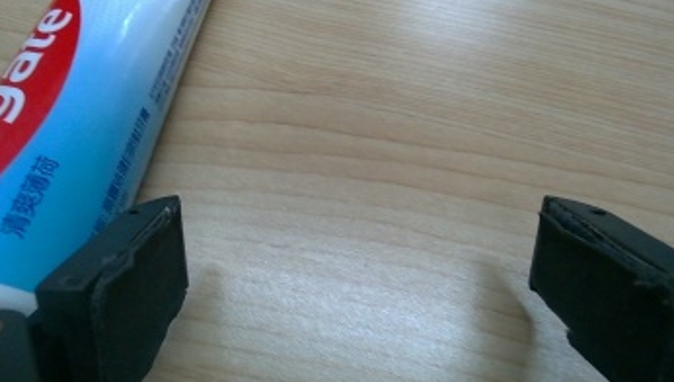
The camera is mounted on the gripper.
Along the viewing direction, how far away is point (287,283)? Answer in centimeters. Roughly is fine. Digits only.
11

Any idea how far the tube at pixel (63,125) is from point (382,252)? Answer in centimeters. Roughly is fine. Digits only.
8

Need to know the nearer one: the tube at pixel (63,125) or point (602,201).
tube at pixel (63,125)

